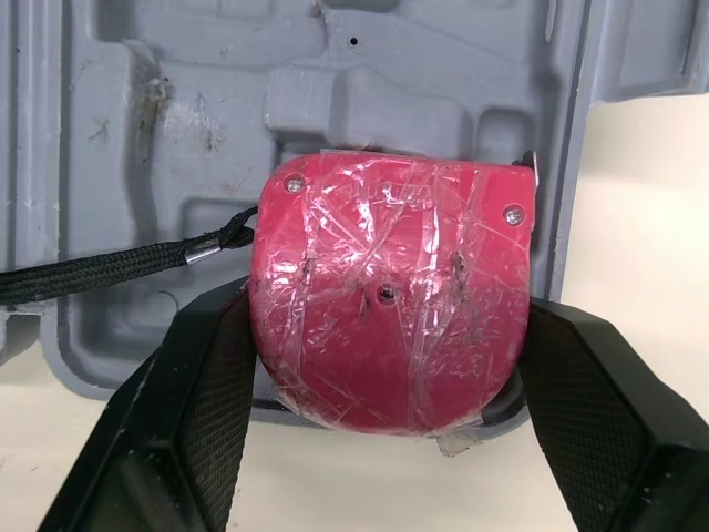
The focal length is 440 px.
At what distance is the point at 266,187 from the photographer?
0.091 m

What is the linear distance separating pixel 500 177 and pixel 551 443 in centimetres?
5.4

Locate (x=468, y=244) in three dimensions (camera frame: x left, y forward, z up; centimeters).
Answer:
(-2.2, 8.6, 0.4)

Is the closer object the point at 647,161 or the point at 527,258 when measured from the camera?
the point at 527,258

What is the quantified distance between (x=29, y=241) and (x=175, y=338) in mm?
57

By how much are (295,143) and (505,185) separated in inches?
1.95

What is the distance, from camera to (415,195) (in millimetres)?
88

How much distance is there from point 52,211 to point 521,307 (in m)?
0.107

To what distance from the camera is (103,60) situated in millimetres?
99

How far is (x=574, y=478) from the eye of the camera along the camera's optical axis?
73mm

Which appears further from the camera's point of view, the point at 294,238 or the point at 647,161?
the point at 647,161

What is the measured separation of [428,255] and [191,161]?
63mm

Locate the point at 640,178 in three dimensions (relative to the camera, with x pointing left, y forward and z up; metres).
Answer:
(-0.073, 0.111, 0.022)

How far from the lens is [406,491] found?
118 mm

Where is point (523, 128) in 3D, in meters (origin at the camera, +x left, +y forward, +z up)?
(-0.039, 0.101, 0.033)

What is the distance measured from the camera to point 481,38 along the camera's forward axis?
0.099 m

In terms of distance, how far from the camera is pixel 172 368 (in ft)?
0.211

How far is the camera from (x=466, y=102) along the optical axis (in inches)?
3.98

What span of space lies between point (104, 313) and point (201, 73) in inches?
2.51

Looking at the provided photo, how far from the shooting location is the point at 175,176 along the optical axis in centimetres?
10.6
